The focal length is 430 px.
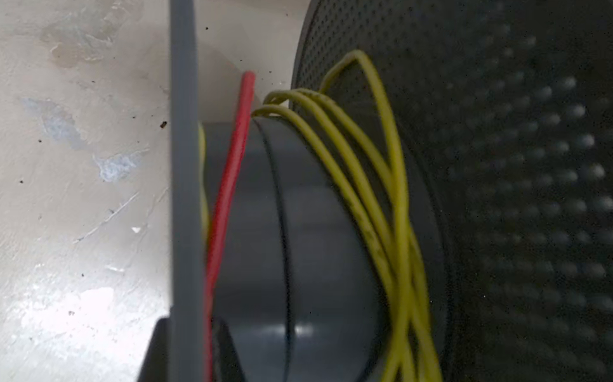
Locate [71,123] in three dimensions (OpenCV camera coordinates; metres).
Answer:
(-0.125, -0.032, 0.205)

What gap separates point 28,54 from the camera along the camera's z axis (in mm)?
190

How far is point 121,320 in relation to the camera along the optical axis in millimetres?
234

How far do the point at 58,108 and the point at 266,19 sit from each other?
12.6cm

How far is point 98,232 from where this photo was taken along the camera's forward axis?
0.221m

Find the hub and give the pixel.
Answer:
(304, 263)

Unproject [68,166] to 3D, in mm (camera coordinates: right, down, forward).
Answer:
(-127, -10, 208)

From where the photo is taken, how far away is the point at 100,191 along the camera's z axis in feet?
0.713

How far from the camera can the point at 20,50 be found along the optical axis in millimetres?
188

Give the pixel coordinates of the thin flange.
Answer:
[181,130]

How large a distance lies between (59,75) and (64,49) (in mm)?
14

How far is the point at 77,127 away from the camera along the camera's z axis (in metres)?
0.207

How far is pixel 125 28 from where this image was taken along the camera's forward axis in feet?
0.680

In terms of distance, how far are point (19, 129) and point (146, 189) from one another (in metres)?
0.074

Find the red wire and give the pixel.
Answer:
(228, 184)

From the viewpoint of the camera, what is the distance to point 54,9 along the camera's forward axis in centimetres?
19.1

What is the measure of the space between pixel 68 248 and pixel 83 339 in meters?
0.048

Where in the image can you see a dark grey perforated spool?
(536, 196)

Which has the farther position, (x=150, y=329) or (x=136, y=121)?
(x=150, y=329)
